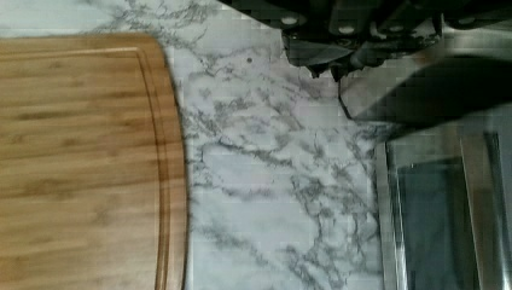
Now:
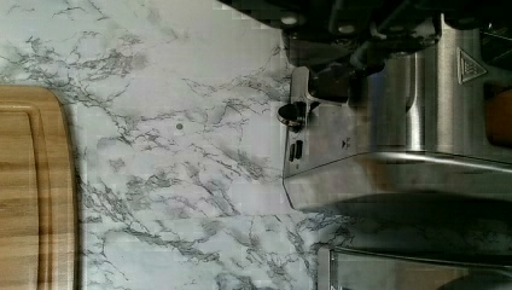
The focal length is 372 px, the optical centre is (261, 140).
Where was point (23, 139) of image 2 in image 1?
[135, 74]
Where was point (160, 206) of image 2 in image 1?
[241, 124]
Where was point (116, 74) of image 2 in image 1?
[196, 21]
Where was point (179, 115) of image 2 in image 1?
[248, 51]
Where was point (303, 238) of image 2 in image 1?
[359, 146]
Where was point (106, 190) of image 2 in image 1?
[199, 113]
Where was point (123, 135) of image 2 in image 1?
[207, 70]
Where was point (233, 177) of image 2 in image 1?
[296, 99]
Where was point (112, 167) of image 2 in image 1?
[202, 95]
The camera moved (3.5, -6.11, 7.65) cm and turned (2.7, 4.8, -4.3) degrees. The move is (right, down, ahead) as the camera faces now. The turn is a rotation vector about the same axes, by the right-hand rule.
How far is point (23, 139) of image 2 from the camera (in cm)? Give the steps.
Match in image 1: (135, 74)
Lens distortion: small
Corrected for the turn = (135, 74) rotated by (-2.7, -4.8, 4.3) degrees = (105, 79)
Parallax in x = 105 - 23 = 82 px
Pixels from centre = 105 - 261 = -156 px
Depth = (focal length * move right - pixels from centre * move ahead) / parallax = (372 * 3.5 - (-156) * 7.65) / 82 = (1302 - (-1193.4)) / 82 = 2495.4 / 82 = 30.4 cm
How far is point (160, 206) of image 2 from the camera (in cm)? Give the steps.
Match in image 1: (241, 124)
Lens distortion: small
Corrected for the turn = (241, 124) rotated by (-2.7, -4.8, 4.3) degrees = (210, 139)
Parallax in y = 139 - 206 = -67 px
Pixels from centre = 139 - 140 = -1 px
Depth = (focal length * move down - pixels from centre * move ahead) / parallax = (372 * (-6.11) - (-1) * 7.65) / (-67) = (-2272.92 - (-7.65)) / (-67) = -2265.27 / (-67) = 33.8 cm
